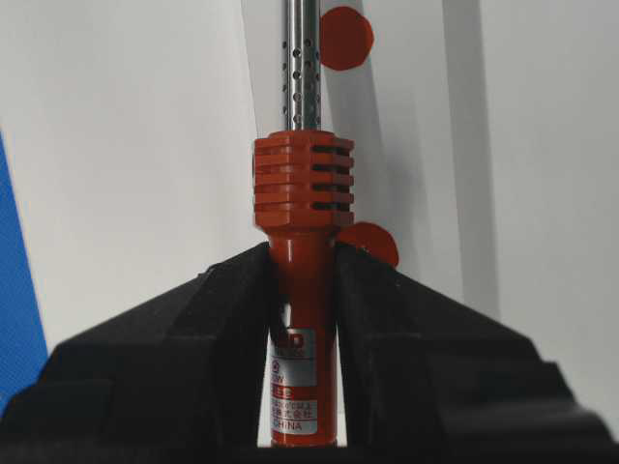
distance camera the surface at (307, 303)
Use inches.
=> 5.7 in, roughly.
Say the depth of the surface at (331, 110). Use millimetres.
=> Approximately 184 mm.
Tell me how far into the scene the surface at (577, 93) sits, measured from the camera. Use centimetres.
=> Depth: 19.2 cm.
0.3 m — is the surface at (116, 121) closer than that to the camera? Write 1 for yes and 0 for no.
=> 1
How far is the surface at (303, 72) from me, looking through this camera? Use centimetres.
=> 15.3 cm or so.
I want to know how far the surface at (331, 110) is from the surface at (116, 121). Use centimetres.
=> Somewhere around 7.4 cm.
